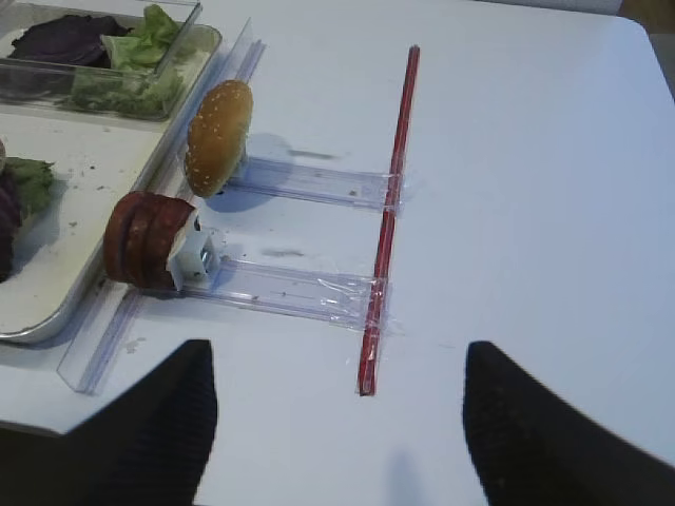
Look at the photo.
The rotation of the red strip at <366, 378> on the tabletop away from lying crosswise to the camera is 80 deg.
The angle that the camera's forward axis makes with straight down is 37 deg.
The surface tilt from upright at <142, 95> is 5 deg.
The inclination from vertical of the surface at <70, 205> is 89 deg.
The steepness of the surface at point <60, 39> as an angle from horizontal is 5 deg.
